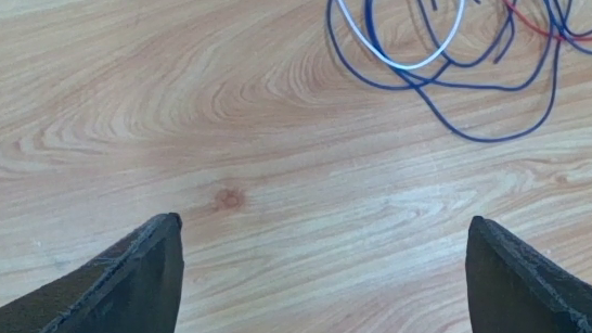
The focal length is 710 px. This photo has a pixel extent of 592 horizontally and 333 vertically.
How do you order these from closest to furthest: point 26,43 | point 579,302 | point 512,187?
point 579,302 < point 26,43 < point 512,187

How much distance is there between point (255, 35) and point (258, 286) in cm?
13.2

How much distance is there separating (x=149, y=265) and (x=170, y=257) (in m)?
0.017

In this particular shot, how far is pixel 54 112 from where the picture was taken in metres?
0.357

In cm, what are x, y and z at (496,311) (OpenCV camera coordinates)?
(3.5, 2.5, 12.1)

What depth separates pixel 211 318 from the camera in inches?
14.13

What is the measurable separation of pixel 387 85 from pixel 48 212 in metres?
0.187

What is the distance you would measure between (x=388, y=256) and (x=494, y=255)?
0.256 metres

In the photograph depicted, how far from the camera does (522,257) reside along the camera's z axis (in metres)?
0.115

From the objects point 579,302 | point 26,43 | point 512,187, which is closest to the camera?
point 579,302

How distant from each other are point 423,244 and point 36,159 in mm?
204

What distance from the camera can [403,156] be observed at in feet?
1.250

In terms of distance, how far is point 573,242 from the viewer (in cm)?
39.0

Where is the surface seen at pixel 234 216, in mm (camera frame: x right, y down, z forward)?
(-31, 25, 365)

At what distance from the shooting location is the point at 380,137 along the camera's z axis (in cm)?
38.0

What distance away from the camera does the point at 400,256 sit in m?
0.375

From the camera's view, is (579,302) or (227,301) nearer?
(579,302)

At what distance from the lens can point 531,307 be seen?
0.101 meters

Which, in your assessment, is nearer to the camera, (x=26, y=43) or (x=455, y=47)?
(x=26, y=43)

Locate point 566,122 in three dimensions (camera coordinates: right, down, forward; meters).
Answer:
(0.156, -0.026, 0.396)

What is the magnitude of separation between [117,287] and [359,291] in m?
0.277

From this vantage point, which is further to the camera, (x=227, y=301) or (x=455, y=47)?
(x=455, y=47)

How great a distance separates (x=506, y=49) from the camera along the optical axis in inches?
15.43
